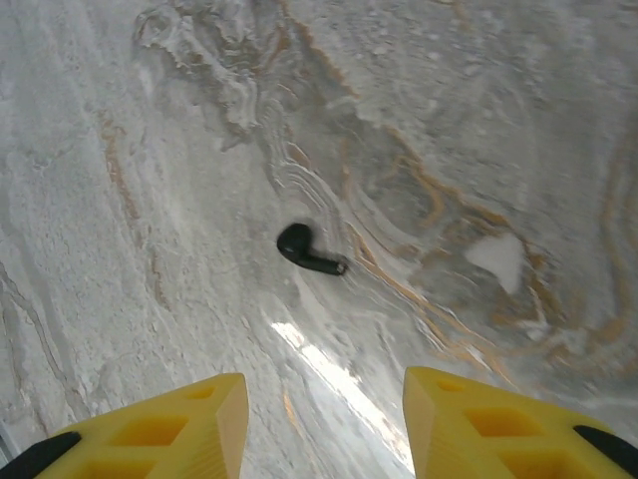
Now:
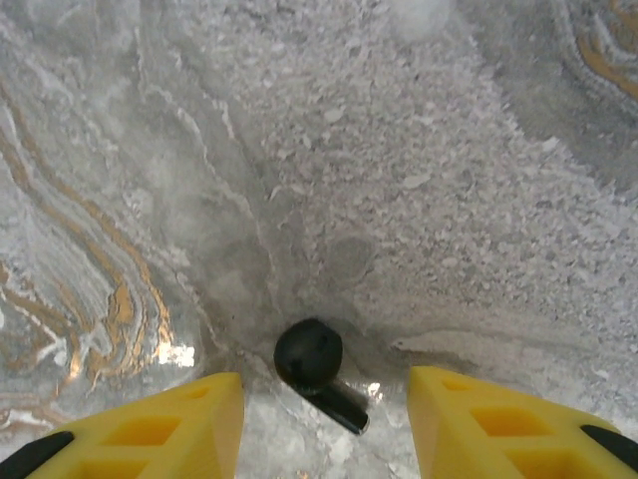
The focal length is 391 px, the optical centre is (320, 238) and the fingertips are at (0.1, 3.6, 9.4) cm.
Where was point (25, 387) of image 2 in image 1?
[491, 336]
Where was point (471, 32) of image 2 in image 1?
out of view
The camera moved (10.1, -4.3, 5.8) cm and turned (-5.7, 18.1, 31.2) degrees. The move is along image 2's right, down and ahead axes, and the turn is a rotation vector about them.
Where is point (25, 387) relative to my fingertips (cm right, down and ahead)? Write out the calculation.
In image 1: (491, 336)
Lens distortion: small
Without the rotation = (491, 336) rotated by (5.7, -18.1, -31.2) degrees = (375, 229)
Disparity in x = 375 - 25 = 350 px
Pixels from centre = 375 - 320 = 55 px
Depth = (focal length * move right - pixels from centre * move ahead) / disparity = (391 * 10.1 - 55 * 5.8) / 350 = (3949.1 - 319) / 350 = 3630.1 / 350 = 10.4 cm
Right of the camera ~ -8.0 cm
Down from the camera ~ 4.0 cm
From the fingertips = (right, down, depth) - fingertips = (-8.0, 4.0, 10.4) - (0.1, 3.6, 9.4) = (-8.1, 0.4, 1.0) cm
If I closed now, would that point be between the fingertips? no
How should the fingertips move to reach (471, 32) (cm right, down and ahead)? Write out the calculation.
In image 1: out of view, so can't triangulate
Depth by eye ~ 7.9 cm
Right of the camera = (x - centre x) * depth / focal length = (471 - 320) * 7.9 / 391 = 3.1 cm
Down from the camera = (y - centre y) * depth / focal length = (32 - 238) * 7.9 / 391 = -4.2 cm
From the fingertips = (right, down, depth) - fingertips = (3.1, -4.2, 7.9) - (0.1, 3.6, 9.4) = (3.0, -7.8, -1.5) cm
If I closed now, would that point be between the fingertips? no
